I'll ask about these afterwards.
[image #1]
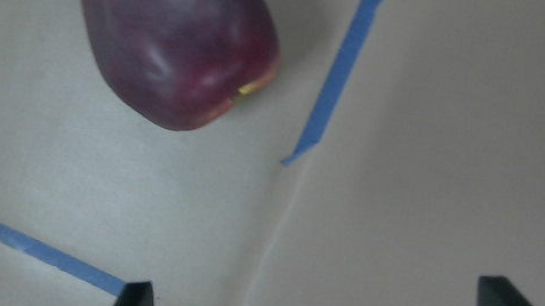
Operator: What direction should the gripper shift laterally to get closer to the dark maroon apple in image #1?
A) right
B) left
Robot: B
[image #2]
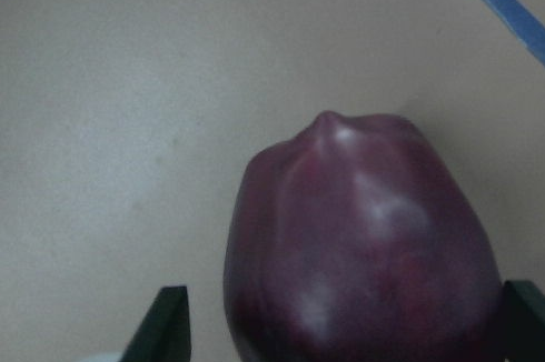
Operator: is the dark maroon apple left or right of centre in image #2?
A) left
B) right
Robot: B
